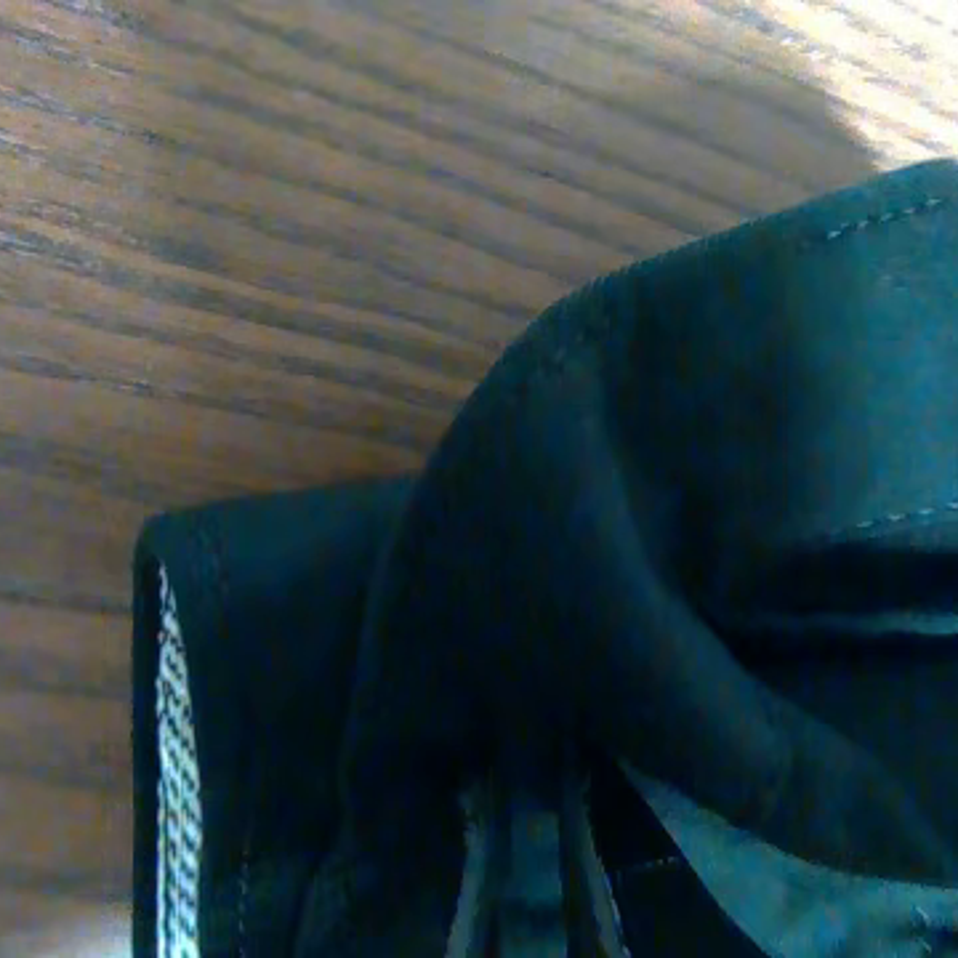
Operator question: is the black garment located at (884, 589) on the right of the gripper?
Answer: yes
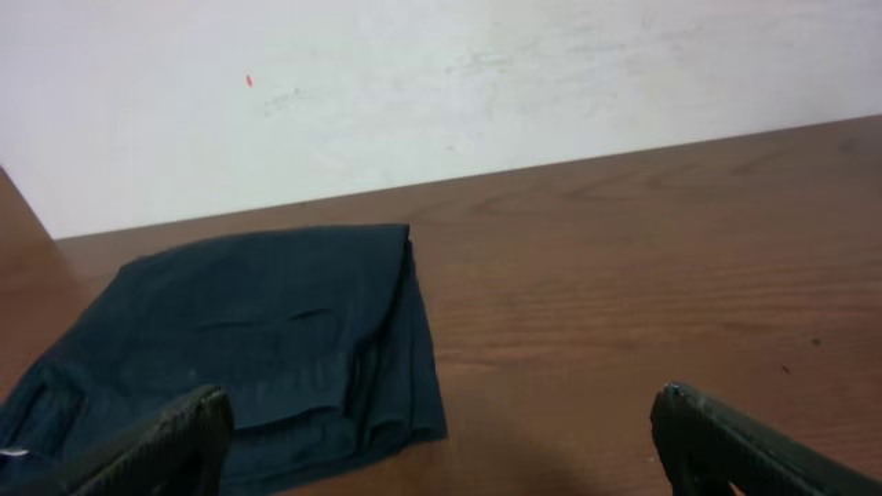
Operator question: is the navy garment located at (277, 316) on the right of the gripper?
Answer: no
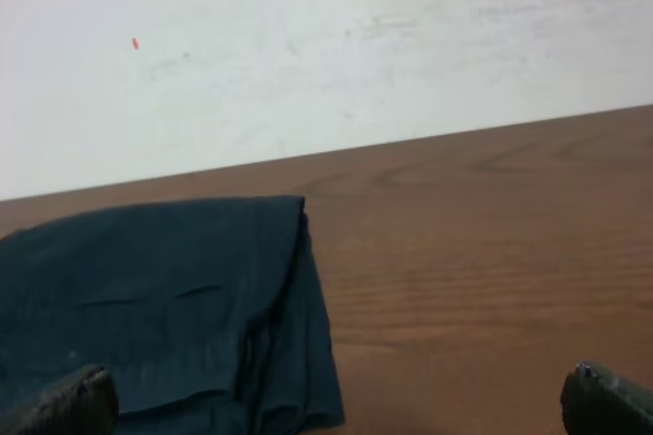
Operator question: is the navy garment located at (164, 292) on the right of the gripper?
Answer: no
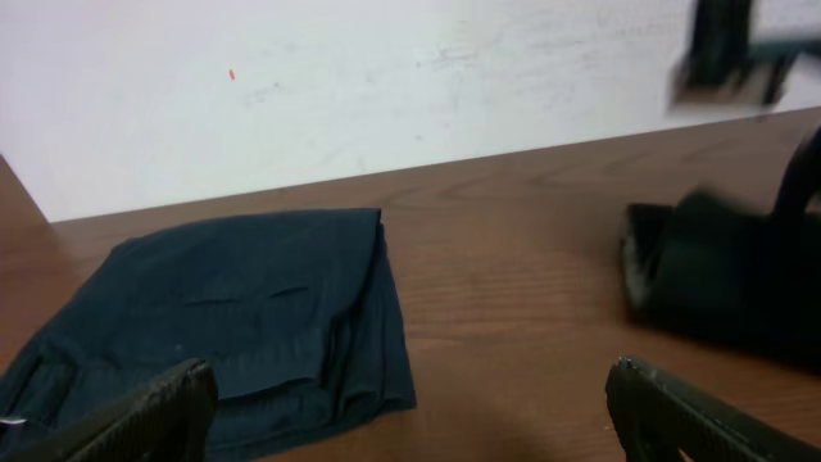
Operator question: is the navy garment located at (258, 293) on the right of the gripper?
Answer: no
